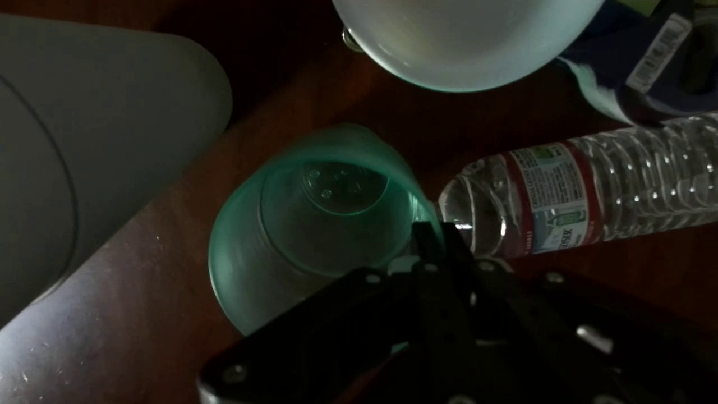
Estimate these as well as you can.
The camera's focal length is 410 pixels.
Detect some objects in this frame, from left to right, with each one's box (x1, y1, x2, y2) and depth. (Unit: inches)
1. white plastic container: [0, 15, 232, 327], 4.9 in
2. white bowl: [333, 0, 604, 93], 8.1 in
3. clear plastic water bottle: [438, 113, 718, 258], 8.8 in

